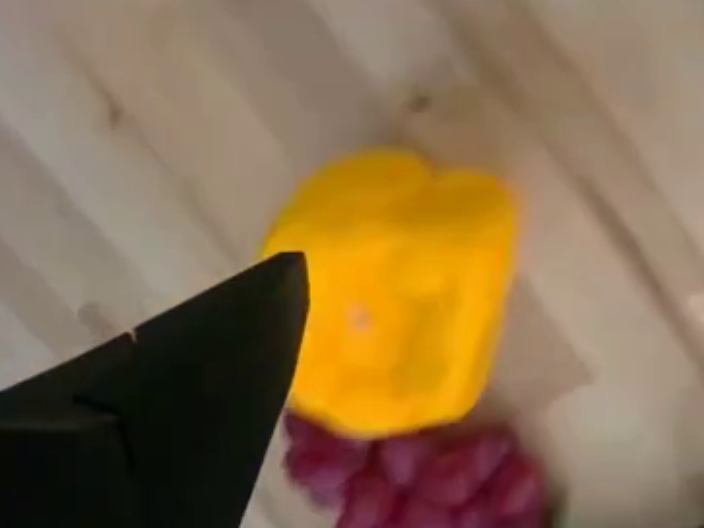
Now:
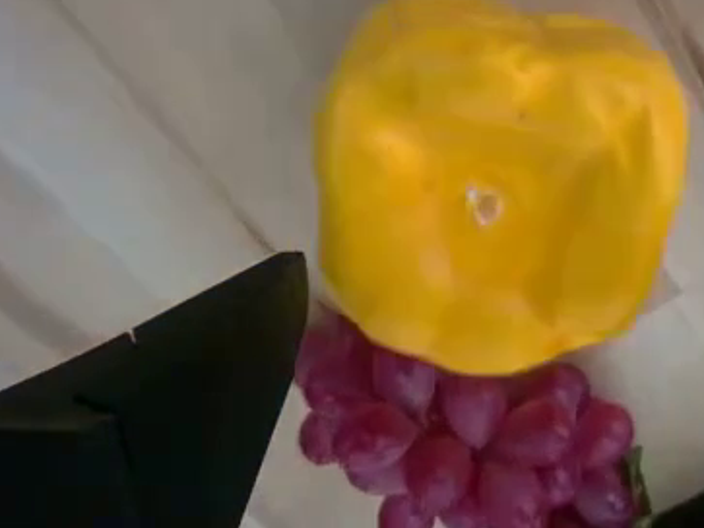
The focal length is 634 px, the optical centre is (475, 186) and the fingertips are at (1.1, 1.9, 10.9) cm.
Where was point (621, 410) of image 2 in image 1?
[537, 468]
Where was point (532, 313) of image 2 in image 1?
[391, 394]
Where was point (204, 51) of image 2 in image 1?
[231, 168]
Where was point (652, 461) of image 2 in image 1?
[577, 516]
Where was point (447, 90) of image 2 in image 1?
[344, 240]
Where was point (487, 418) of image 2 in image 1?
[412, 464]
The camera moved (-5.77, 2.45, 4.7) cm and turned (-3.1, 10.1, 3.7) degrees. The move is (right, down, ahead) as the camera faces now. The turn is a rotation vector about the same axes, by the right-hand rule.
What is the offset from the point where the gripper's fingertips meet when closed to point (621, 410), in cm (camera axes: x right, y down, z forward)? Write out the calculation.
Same point in image 1: (537, 468)
Lens distortion: small
Corrected for the turn = (537, 468) rotated by (3.1, -10.1, -3.7) degrees = (441, 426)
Parallax in x = 441 - 621 = -180 px
Pixels from centre = 441 - 475 = -34 px
Depth = (focal length · move right - pixels from centre · move ahead) / parallax = (634 · (-5.77) - (-34) · 4.7) / (-180) = (-3658.18 - (-159.8)) / (-180) = -3498.38 / (-180) = 19.4 cm
Right of the camera = (x - centre x) · depth / focal length = (621 - 475) · 19.4 / 634 = 4.5 cm
Down from the camera = (y - centre y) · depth / focal length = (410 - 186) · 19.4 / 634 = 6.9 cm
From the fingertips = (right, down, depth) - fingertips = (4.5, 6.9, 19.4) - (1.1, 1.9, 10.9) = (3.4, 5.0, 8.5) cm
If I closed now, would that point be between the fingertips? no
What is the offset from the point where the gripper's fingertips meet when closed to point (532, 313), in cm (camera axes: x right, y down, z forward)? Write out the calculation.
Same point in image 1: (391, 394)
Lens distortion: small
Corrected for the turn = (391, 394) rotated by (3.1, -10.1, -3.7) degrees = (289, 372)
Parallax in x = 289 - 532 = -243 px
Pixels from centre = 289 - 475 = -186 px
Depth = (focal length · move right - pixels from centre · move ahead) / parallax = (634 · (-5.77) - (-186) · 4.7) / (-243) = (-3658.18 - (-874.2)) / (-243) = -2783.98 / (-243) = 11.5 cm
Right of the camera = (x - centre x) · depth / focal length = (532 - 475) · 11.5 / 634 = 1.0 cm
Down from the camera = (y - centre y) · depth / focal length = (313 - 186) · 11.5 / 634 = 2.3 cm
From the fingertips = (right, down, depth) - fingertips = (1.0, 2.3, 11.5) - (1.1, 1.9, 10.9) = (-0.1, 0.4, 0.6) cm
If I closed now, would that point be between the fingertips? yes
